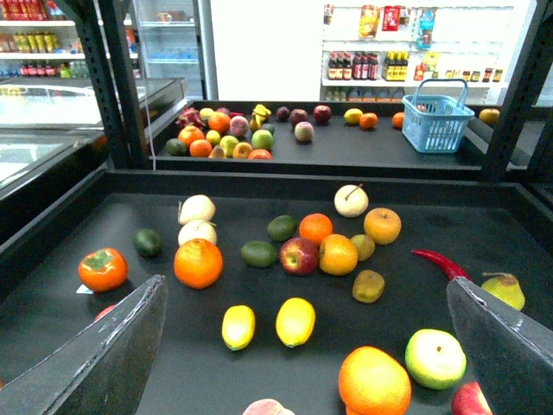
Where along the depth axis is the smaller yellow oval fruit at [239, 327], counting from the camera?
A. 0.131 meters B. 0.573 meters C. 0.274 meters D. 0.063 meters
B. 0.573 meters
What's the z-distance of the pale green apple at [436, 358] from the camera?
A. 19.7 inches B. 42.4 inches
A. 19.7 inches
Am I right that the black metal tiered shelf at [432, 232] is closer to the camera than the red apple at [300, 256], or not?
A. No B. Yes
A. No
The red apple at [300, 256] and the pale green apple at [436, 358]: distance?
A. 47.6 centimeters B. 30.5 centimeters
B. 30.5 centimeters
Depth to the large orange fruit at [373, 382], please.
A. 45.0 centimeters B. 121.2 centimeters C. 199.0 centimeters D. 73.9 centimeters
A. 45.0 centimeters
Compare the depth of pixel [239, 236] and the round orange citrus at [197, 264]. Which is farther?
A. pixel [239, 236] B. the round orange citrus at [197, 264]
A. pixel [239, 236]
